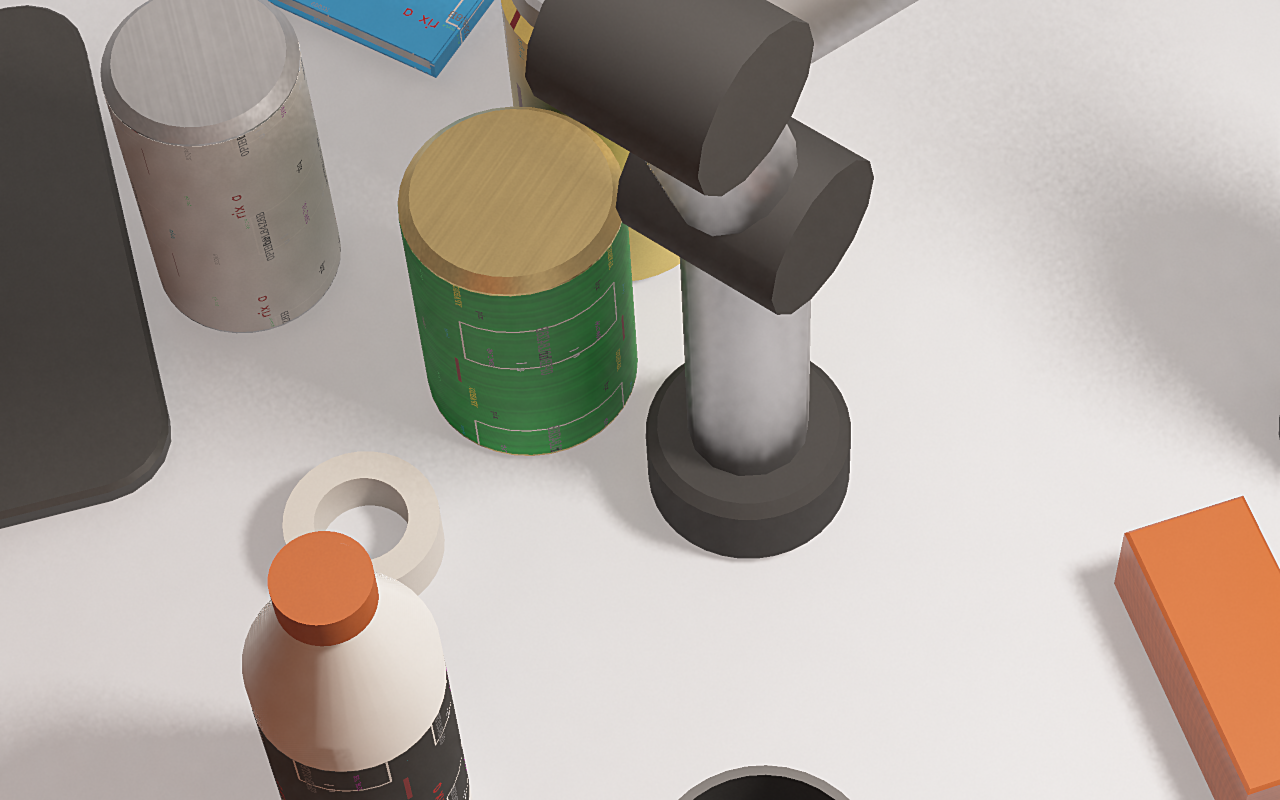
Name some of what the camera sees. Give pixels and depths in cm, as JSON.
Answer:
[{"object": "can", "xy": [520, 279], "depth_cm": 99.7}]

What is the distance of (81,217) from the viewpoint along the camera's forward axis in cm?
113.7

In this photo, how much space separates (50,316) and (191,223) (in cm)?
8.7

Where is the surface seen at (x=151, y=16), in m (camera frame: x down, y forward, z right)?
(-0.127, 1.041, -0.162)

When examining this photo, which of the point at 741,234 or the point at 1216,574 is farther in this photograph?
the point at 1216,574

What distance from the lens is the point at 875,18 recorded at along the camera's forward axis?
882 mm

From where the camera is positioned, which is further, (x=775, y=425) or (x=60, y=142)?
(x=60, y=142)

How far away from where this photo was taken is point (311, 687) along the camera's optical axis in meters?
0.899

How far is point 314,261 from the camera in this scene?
1102mm

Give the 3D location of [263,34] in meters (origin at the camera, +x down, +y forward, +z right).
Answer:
(-0.120, 1.035, -0.124)

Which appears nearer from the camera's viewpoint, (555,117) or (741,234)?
(741,234)

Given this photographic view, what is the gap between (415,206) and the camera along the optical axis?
1.012m

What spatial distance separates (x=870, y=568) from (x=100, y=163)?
0.322 metres

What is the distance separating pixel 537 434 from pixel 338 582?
0.661ft

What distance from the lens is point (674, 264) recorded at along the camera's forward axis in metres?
1.119

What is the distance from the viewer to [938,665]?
1.042 m

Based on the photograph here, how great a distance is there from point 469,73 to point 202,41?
0.535 feet

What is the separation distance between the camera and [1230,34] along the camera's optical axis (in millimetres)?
1173
